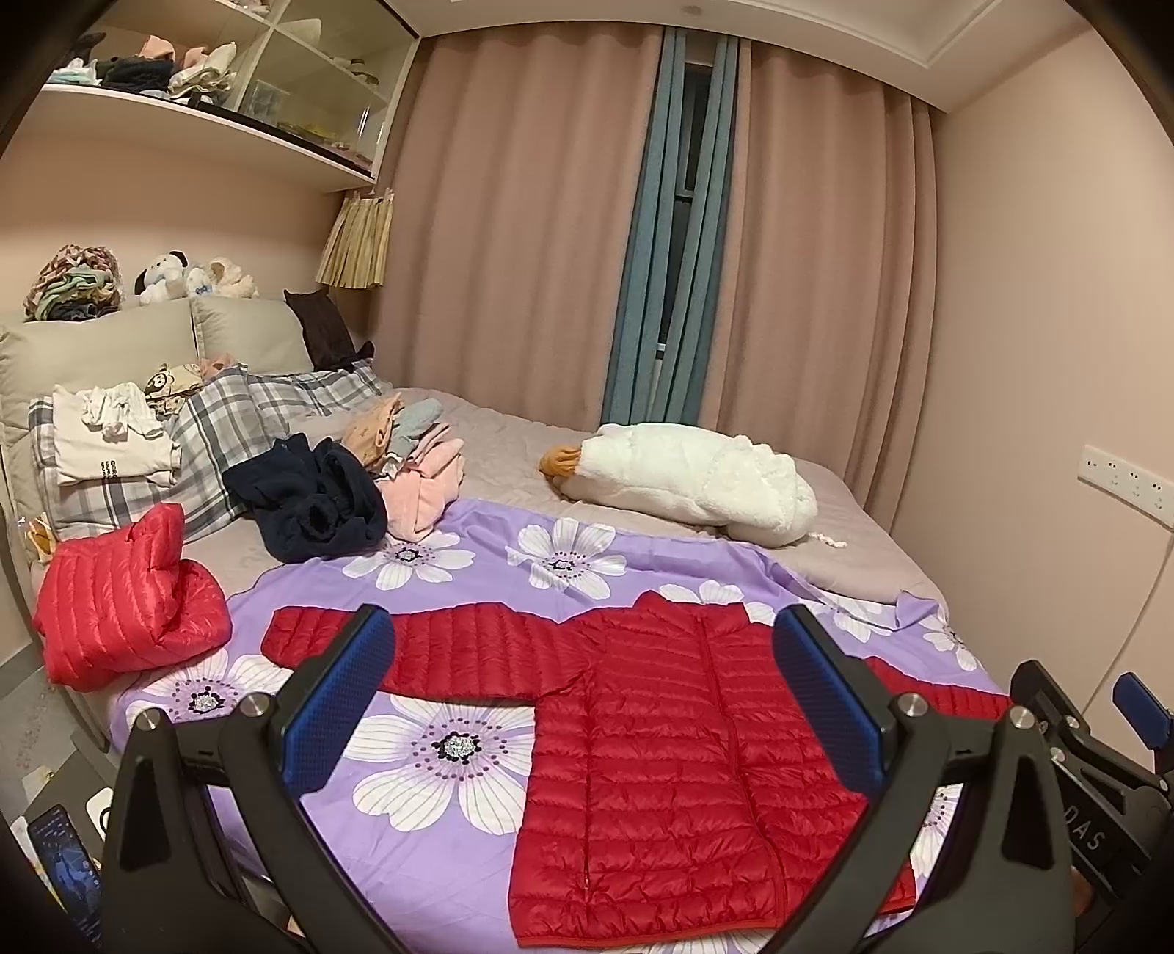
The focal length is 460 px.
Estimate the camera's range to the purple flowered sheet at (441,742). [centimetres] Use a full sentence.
In this image, the depth of the purple flowered sheet at (441,742) is roughly 38.9 centimetres.
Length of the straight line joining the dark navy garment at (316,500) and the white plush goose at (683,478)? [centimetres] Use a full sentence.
The real-world distance between the dark navy garment at (316,500) and the white plush goose at (683,478) is approximately 68.8 centimetres.
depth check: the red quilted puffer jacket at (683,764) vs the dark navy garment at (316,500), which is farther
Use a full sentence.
Between the dark navy garment at (316,500) and the red quilted puffer jacket at (683,764), the one that lies farther from the camera is the dark navy garment.
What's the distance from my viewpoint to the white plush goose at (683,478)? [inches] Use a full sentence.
The white plush goose at (683,478) lies at roughly 35.4 inches from the camera.
